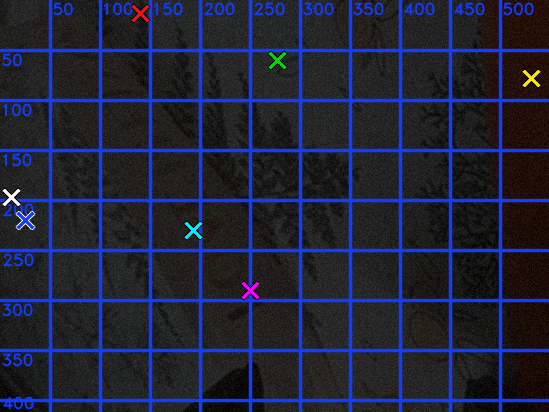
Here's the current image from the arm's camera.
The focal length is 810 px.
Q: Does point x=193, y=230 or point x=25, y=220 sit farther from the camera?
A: Point x=25, y=220 is farther.
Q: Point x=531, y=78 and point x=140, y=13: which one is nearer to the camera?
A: Closer: point x=531, y=78
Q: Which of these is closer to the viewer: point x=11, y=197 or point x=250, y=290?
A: Should be point x=250, y=290.
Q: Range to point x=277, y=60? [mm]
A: Roughly 169 mm from the viewpoint.
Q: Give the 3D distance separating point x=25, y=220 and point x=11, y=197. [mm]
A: Just about 12 mm.
